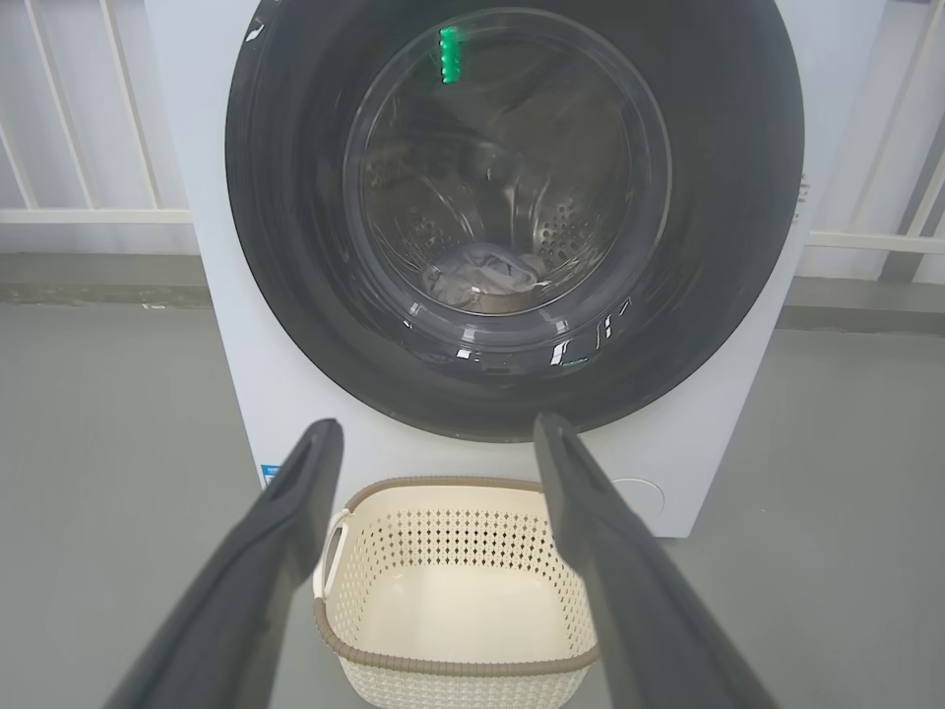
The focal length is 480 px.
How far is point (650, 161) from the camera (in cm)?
41.3
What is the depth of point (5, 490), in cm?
68.8
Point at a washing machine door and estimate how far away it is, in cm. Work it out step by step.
Location: (295, 196)
Opposite edges: (234, 221), (788, 221)
Span in pixels = 788 − 234 = 554 px
Physical span ≈ 46.0 cm
Distance from the camera = focal length × physical span / span in pixels = 480 × 46.0 / 554 = 39.9 cm
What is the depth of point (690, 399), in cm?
52.1
